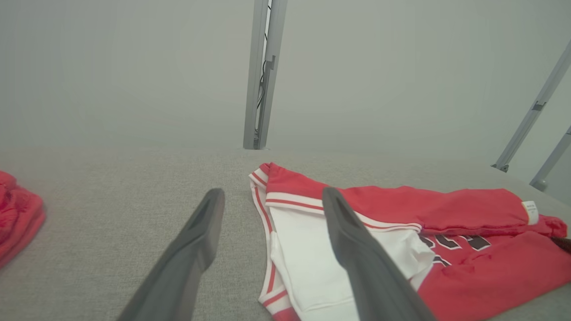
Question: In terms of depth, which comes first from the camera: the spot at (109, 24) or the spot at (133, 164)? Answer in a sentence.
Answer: The spot at (133, 164) is closer.

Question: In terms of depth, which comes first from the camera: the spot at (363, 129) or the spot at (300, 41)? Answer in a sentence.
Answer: The spot at (300, 41) is closer.

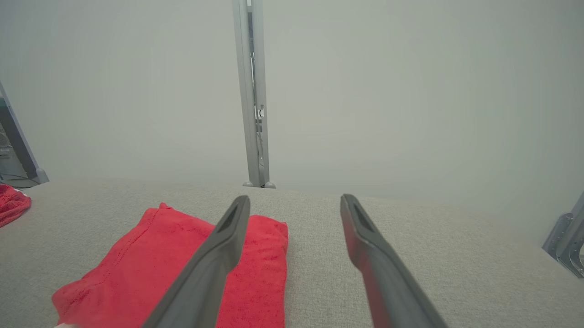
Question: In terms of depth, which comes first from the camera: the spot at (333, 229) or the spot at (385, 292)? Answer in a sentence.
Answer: The spot at (385, 292) is closer.

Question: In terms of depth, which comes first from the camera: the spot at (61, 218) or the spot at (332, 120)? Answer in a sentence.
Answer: The spot at (61, 218) is closer.

